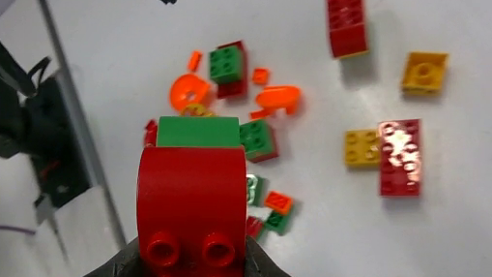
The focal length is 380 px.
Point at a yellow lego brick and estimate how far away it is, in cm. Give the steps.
Location: (424, 73)
Opposite edges: (423, 94), (425, 52)
Size in pixels = √((425 - 423)² + (94 - 52)²) = 42 px
Physical size ≈ 3.7 cm
Distance = focal length · physical size / size in pixels = 380 · 3.7 / 42 = 33.5 cm
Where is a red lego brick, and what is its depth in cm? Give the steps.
Location: (192, 199)
Opposite edges: (138, 231), (245, 231)
Size in pixels = 245 - 138 = 107 px
Physical size ≈ 3.1 cm
Distance = focal length · physical size / size in pixels = 380 · 3.1 / 107 = 11.0 cm
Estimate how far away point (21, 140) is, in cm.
48.3
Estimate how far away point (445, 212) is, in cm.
32.4
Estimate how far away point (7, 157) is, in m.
0.500
